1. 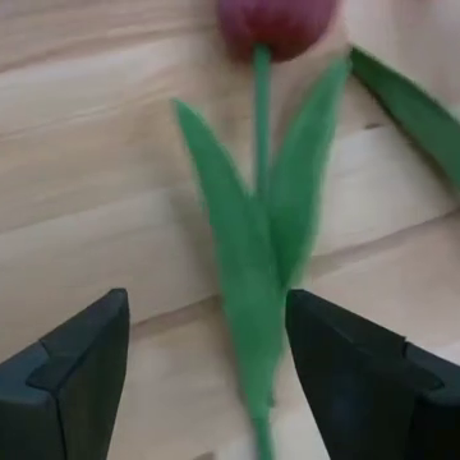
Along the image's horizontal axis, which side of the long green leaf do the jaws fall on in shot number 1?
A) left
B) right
A) left
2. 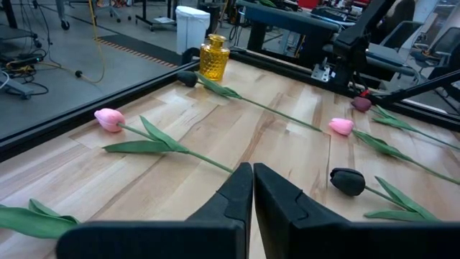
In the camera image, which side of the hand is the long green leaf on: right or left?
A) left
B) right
A) left
